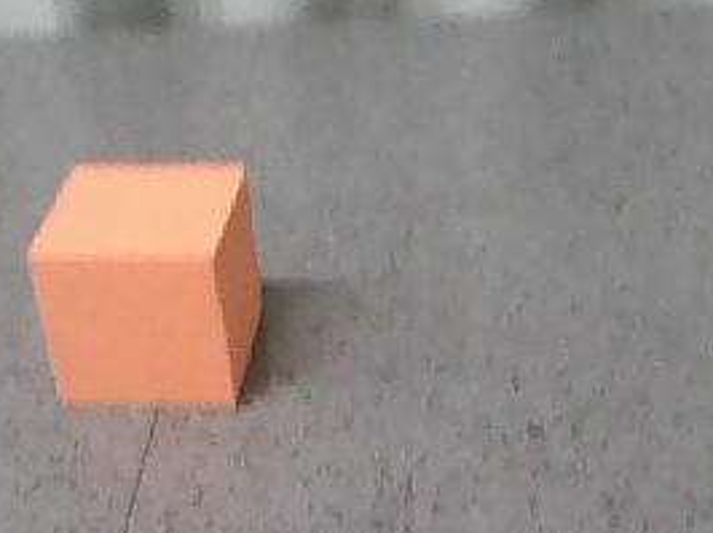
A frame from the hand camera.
Is the breadth of the orange cube smaller than 10 cm?
Answer:
Yes
Depth estimate for the orange cube, please. [centimetres] Leave out the unit.
Answer:
41.2
